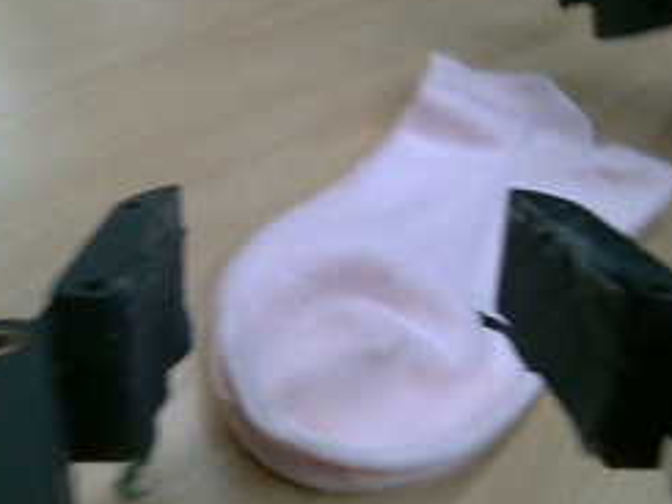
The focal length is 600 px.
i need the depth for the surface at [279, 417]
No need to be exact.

It's roughly 13 centimetres from the lens.

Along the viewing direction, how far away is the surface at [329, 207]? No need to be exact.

The depth is 18 centimetres.

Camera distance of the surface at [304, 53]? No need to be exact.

The camera is 25 centimetres from the surface at [304, 53].

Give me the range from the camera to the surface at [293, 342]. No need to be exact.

Roughly 15 centimetres.

